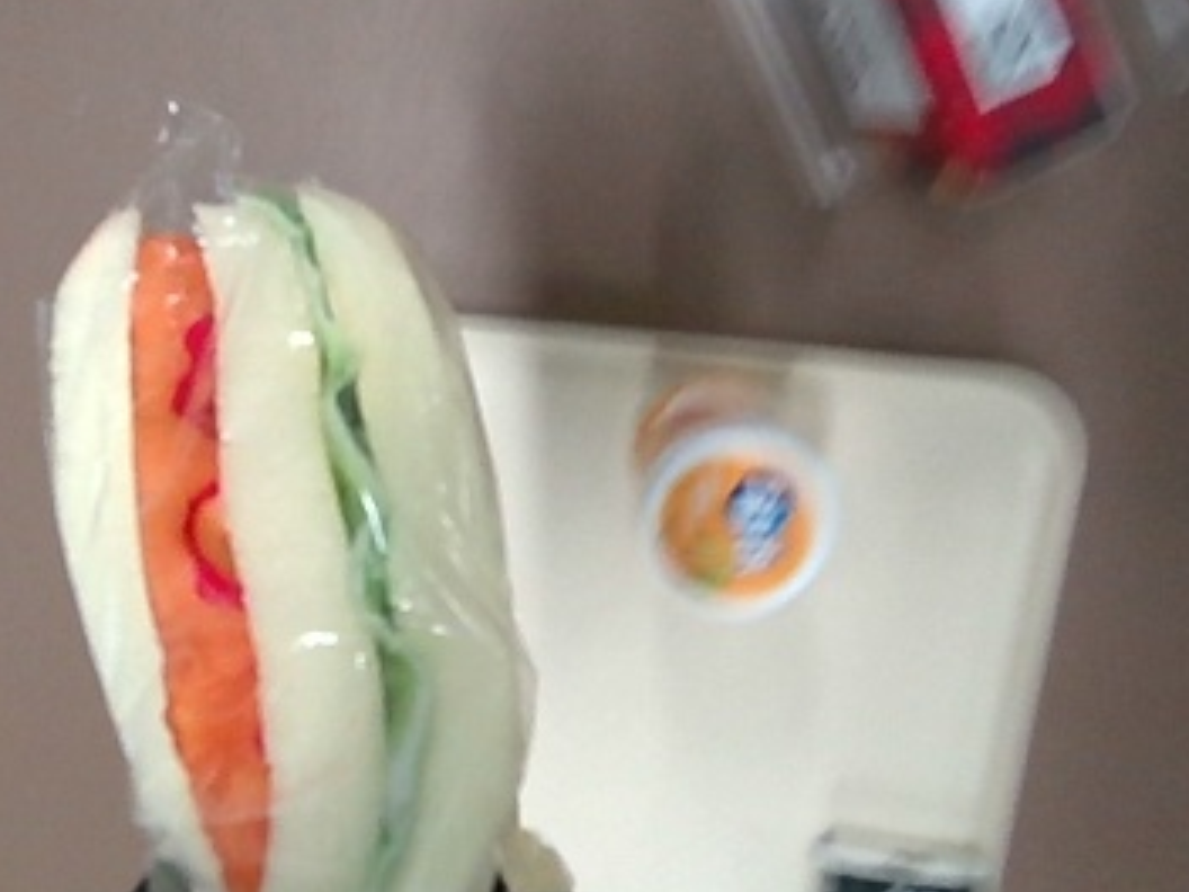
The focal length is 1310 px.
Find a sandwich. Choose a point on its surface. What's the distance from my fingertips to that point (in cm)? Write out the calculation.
Where the fingertips would meet: pixel (352, 834), depth ≈ 15.5 cm
Sandwich: pixel (271, 471), depth ≈ 12.2 cm
Ahead = object depth - fingertip depth = 12.2 - 15.5 = -3.3 cm
Right of the fingertips ≈ -0.5 cm
Down from the fingertips ≈ -4.5 cm
Total distance = √(ahead² + right² + down²) = √((-3.3)² + (-0.5)² + (-4.5)²) = 5.6 cm
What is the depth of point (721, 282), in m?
0.426
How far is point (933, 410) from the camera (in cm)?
42.1
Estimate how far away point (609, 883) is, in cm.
48.4
